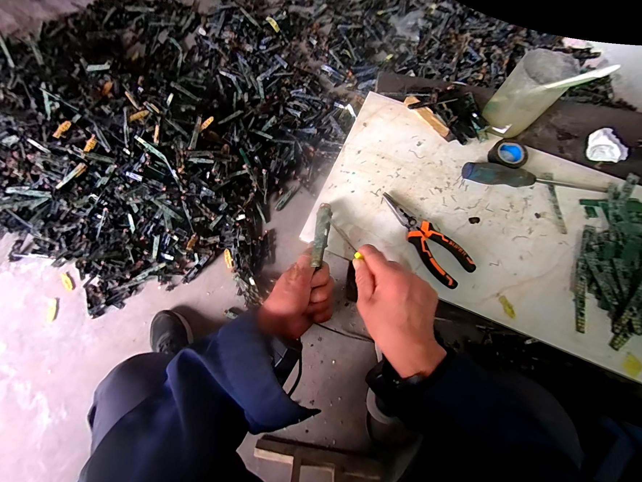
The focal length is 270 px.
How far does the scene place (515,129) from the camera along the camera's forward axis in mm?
434

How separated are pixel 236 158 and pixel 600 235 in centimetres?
80.3

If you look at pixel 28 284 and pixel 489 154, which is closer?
pixel 489 154

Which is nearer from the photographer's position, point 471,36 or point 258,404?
point 258,404

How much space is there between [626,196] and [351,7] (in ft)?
3.766

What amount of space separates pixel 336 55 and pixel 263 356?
1.093 m

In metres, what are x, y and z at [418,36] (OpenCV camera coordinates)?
(0.375, -0.783, 1.043)

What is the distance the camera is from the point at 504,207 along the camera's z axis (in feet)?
1.356

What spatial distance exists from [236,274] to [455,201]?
599 millimetres

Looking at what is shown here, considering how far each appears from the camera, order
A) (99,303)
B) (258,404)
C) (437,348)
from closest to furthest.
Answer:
(258,404), (437,348), (99,303)

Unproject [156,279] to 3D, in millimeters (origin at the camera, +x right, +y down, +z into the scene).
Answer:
(-476, 112, 784)

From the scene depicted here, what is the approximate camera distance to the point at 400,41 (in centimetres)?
104.9

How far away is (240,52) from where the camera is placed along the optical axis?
1.003m

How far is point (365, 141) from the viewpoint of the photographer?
1.429 feet

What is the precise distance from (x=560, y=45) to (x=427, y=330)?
1.274m

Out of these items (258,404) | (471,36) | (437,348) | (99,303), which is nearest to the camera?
(258,404)

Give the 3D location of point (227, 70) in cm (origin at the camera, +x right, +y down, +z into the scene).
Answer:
(-33.6, -60.8, 97.1)

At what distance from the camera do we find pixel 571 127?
463mm

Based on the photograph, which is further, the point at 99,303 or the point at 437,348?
the point at 99,303

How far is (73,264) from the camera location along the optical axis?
0.780m

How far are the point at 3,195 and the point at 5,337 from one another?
41.2 centimetres

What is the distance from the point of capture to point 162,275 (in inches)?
30.80

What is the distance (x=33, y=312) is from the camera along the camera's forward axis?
0.753 metres
